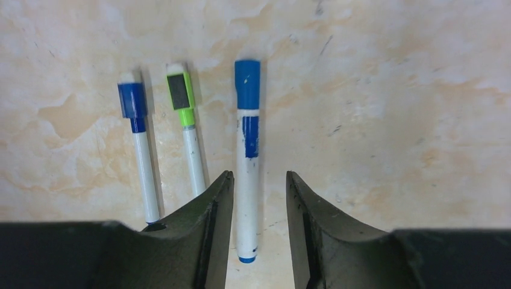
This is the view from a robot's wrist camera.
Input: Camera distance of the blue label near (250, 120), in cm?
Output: 16.9 cm
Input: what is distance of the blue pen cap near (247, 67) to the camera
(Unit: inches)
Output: 6.4 in
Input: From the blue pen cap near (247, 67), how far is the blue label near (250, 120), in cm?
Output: 3.3 cm
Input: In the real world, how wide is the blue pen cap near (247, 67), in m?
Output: 0.015 m
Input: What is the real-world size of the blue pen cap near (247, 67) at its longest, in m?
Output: 0.031 m
